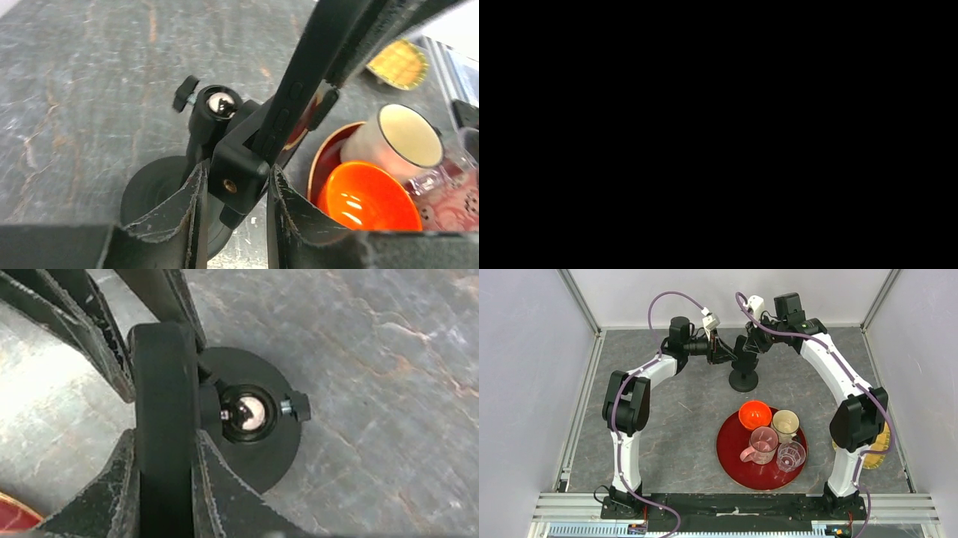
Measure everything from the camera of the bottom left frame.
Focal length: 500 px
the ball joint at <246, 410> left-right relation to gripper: right
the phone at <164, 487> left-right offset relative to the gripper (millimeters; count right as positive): -1
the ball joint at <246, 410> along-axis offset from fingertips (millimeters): 122
